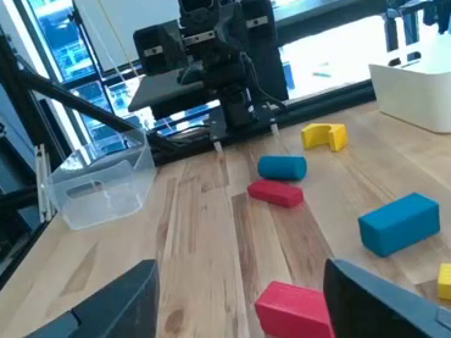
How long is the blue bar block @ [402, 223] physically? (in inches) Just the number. 2.7
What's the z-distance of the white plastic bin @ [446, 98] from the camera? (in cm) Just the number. 47.9
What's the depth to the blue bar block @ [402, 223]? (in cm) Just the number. 33.2
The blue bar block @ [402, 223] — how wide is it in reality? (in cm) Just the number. 3.9
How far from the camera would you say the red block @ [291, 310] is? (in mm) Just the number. 280
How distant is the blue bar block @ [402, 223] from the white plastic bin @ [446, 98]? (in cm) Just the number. 24.4
